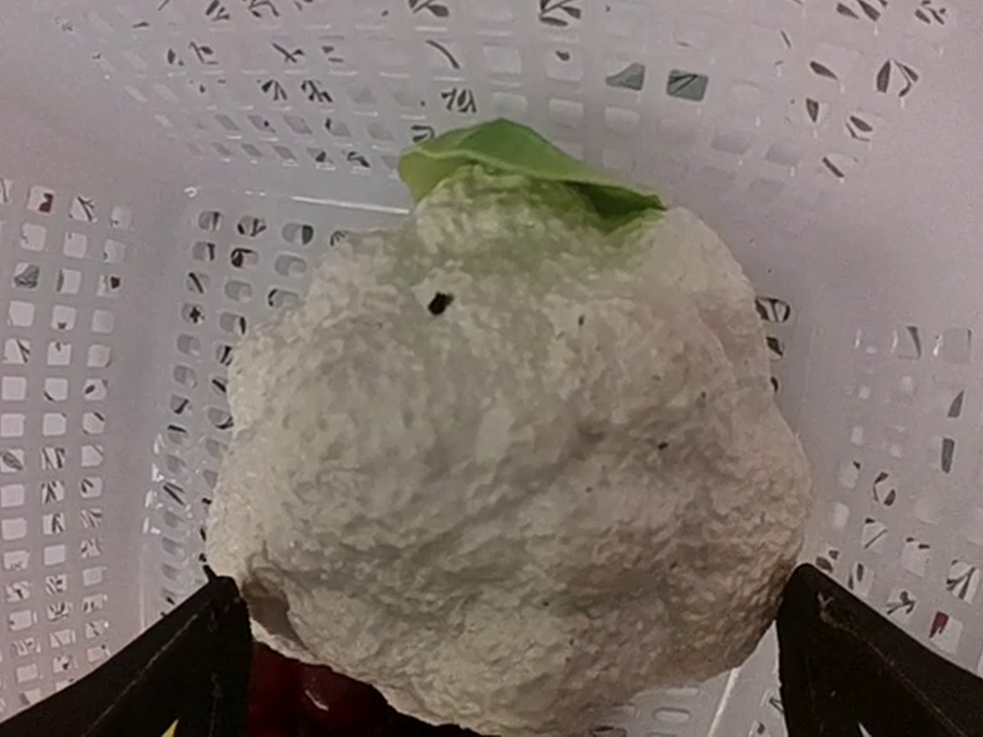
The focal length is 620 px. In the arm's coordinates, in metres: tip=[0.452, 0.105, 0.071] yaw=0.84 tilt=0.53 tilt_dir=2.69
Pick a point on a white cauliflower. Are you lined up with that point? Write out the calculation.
White cauliflower: at (511, 500)
Going straight down, the gripper lands at: (512, 613)
Gap right in the picture ≈ 0.003 m
Gap up in the picture ≈ 0.024 m
Picture right, in the arm's axes = (cos(yaw), sin(yaw)) = (cos(0.84), sin(0.84)) = (0.667, 0.745)
Picture up, in the arm's axes = (-sin(yaw), cos(yaw)) = (-0.745, 0.667)
Move = gap right * picture right + gap up * picture up = 0.003 * (0.667, 0.745) + 0.024 * (-0.745, 0.667) = (-0.016, 0.018) m
New position = tip + move = (0.452, 0.105) + (-0.016, 0.018) = (0.436, 0.123) m
Distance to move = sqrt((-0.016)^2 + 0.018^2) = 0.024 m
Lined up (within 0.02 m)? 0.024 >= 0.02, so no
